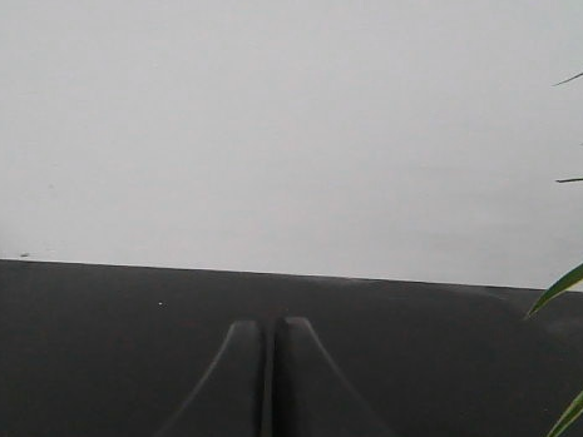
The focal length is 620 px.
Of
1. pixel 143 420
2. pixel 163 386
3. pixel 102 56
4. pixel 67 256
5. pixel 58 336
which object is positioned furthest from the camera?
pixel 67 256

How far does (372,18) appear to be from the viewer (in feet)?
2.610

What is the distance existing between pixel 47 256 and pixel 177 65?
332 mm

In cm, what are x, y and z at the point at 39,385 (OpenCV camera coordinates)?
(-23.4, 15.5, 57.4)

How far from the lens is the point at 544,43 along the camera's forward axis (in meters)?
0.820

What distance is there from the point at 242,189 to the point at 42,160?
27.7 cm

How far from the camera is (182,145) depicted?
0.838 meters

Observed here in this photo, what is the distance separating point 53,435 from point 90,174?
428mm

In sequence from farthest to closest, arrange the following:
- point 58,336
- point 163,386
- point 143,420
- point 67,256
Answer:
point 67,256 → point 58,336 → point 163,386 → point 143,420

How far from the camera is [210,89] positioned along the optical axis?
816 mm

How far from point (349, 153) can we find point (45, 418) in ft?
1.660

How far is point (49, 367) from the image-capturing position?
60.4 centimetres

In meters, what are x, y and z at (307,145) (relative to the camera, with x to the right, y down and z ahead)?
(0.022, -0.100, 0.844)

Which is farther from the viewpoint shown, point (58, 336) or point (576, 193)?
point (576, 193)

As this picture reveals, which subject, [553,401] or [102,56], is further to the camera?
[102,56]

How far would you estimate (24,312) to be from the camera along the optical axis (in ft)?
2.340

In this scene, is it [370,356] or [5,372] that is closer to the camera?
[5,372]

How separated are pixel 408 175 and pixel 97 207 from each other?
435 mm

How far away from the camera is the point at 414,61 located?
0.818 metres

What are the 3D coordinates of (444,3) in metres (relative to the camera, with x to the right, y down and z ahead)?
(0.193, -0.274, 0.794)

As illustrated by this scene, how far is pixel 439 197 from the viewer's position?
877 mm

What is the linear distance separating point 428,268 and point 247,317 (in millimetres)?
300

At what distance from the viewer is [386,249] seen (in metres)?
0.894
